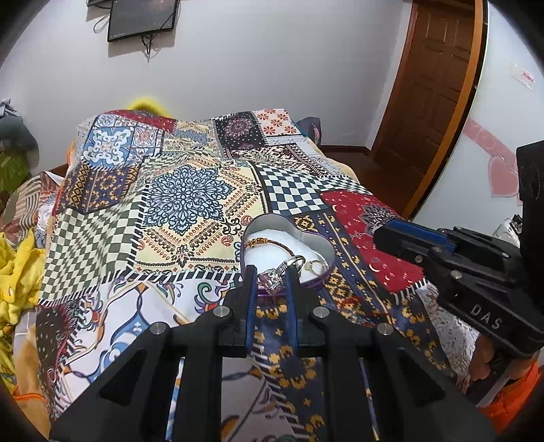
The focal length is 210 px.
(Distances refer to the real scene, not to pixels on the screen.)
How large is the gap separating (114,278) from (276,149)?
0.53 m

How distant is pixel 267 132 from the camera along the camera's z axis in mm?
627

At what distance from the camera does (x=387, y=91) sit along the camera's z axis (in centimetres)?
153.9

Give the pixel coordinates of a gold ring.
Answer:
(315,265)

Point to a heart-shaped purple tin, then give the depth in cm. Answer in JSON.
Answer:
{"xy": [325, 248], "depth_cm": 21.9}

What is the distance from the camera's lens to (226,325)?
2.86 inches

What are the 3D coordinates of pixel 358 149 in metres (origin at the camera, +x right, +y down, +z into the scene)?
(0.921, -0.746, 2.020)

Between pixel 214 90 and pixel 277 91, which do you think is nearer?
pixel 214 90

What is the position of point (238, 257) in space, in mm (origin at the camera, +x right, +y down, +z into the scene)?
(-39, 43, 232)

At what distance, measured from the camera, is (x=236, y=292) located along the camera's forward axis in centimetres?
9.6

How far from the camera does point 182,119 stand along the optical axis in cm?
115.1

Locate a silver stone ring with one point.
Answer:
(277,277)

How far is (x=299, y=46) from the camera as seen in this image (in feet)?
3.48

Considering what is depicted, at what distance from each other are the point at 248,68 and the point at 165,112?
1.958ft

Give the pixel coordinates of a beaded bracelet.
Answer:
[264,241]

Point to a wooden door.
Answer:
[432,92]

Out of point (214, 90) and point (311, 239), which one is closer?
point (311, 239)

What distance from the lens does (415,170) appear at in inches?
59.60

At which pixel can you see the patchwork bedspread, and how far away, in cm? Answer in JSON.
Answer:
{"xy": [184, 201], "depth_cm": 26.2}

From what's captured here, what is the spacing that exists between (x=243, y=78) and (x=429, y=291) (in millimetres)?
1413

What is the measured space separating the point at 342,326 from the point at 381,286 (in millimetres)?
177

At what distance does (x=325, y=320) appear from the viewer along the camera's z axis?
0.07m

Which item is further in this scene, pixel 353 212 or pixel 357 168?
pixel 357 168
